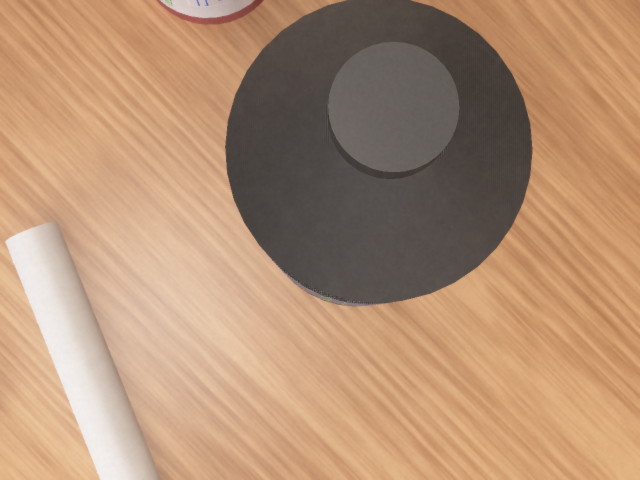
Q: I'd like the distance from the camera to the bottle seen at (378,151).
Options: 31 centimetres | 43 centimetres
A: 31 centimetres
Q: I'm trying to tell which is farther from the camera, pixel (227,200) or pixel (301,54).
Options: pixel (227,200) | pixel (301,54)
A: pixel (227,200)
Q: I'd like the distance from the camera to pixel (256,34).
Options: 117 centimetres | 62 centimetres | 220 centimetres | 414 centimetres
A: 62 centimetres
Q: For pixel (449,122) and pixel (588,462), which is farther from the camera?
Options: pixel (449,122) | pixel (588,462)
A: pixel (588,462)
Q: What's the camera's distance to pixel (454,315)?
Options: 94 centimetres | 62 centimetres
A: 62 centimetres
